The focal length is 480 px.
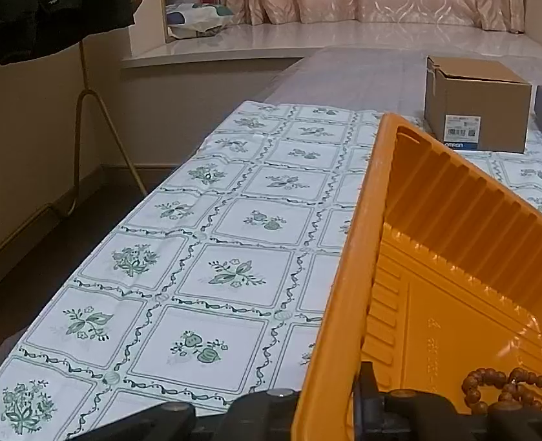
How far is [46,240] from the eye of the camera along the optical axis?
157.0 cm

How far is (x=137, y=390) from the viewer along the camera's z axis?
30.3 centimetres

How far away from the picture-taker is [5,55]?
75.8 cm

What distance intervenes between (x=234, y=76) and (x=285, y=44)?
7.89 inches

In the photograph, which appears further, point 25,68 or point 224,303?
point 25,68

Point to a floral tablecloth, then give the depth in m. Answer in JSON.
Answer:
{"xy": [227, 269], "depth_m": 0.412}

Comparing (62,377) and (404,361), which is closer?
(404,361)

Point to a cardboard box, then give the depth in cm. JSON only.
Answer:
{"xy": [477, 105], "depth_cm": 59.2}

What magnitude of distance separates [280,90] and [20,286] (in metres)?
1.026

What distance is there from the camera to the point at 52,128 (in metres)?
1.474

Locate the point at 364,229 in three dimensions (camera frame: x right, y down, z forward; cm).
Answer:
(3.5, 0.3, 18.0)

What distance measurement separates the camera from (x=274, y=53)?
4.957ft

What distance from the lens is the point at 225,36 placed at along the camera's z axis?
72.15 inches

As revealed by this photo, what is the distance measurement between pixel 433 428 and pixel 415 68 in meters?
1.080

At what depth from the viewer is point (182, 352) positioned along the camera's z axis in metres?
0.333

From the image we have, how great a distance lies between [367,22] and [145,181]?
1172 mm

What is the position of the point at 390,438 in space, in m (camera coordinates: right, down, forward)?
(0.023, 0.044, 0.089)

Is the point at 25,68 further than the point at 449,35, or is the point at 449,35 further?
the point at 449,35

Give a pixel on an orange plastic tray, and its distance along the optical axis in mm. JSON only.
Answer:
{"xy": [460, 231], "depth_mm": 317}

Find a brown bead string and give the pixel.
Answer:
(530, 379)

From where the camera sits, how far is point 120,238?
0.463 m
